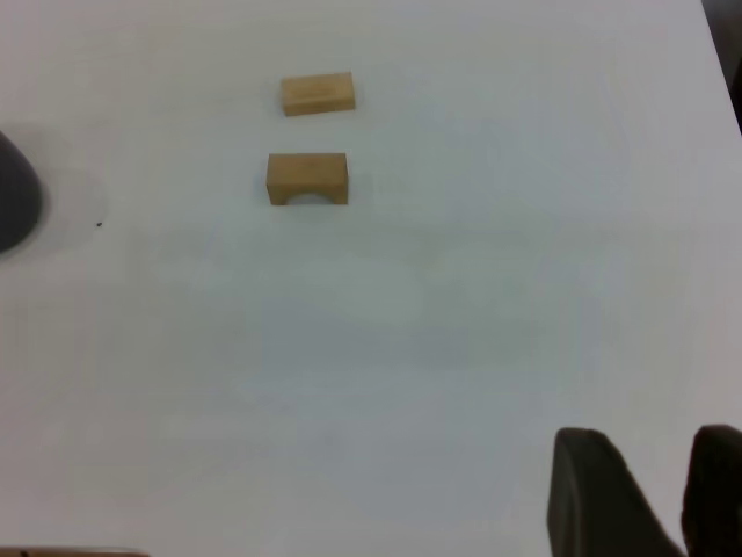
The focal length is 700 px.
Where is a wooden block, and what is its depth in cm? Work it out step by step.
Pixel: (313, 93)
Opposite edges: (281, 97), (354, 90)
Apparent span = √((354 - 281)² + (97 - 90)²) = 73 px
True span ≈ 6.0 cm
Distance = focal length × true span / apparent span = 700 × 6.0 / 73 = 57.5 cm
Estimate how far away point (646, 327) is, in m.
0.49
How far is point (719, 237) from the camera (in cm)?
52.8
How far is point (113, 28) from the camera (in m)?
0.64
